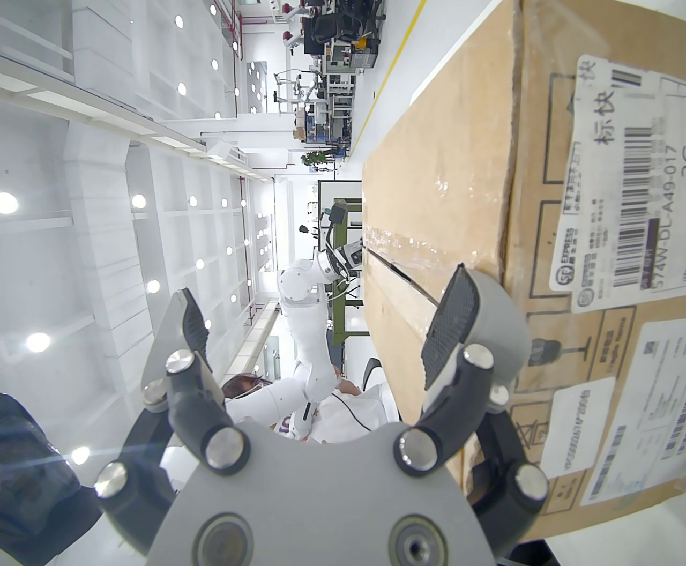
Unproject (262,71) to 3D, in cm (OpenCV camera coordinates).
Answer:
(-175.0, -482.7, 601.0)

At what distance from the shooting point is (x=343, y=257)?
54.7 cm

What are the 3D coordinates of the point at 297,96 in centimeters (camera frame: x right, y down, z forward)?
(-84.9, -399.9, 577.3)

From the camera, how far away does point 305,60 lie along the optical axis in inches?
215.83

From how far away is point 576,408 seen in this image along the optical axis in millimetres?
94

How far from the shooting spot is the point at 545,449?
9.9cm

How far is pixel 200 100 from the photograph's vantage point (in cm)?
537.4

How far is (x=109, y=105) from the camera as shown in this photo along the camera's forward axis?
337.0cm

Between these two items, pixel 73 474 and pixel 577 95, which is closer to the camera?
pixel 577 95

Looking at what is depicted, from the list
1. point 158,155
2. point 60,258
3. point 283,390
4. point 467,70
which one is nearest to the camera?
point 467,70

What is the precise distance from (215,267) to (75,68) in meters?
4.301

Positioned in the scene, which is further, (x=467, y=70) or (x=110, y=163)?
(x=110, y=163)

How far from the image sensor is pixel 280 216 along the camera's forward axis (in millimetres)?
7123

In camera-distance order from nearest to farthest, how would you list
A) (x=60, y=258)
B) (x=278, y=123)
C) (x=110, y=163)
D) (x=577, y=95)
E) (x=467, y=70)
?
(x=577, y=95)
(x=467, y=70)
(x=60, y=258)
(x=110, y=163)
(x=278, y=123)

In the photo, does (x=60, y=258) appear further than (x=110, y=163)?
No

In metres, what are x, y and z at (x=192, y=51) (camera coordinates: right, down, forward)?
(-2.924, -4.529, 4.977)

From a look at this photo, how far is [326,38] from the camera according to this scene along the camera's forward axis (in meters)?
3.460

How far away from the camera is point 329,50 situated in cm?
370.5

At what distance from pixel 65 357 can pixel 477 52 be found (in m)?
5.161

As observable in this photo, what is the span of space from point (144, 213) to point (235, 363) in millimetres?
3992

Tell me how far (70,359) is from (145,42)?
5.107m

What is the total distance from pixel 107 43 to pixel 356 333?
547.8 centimetres

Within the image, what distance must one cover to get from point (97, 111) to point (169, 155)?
1767 mm
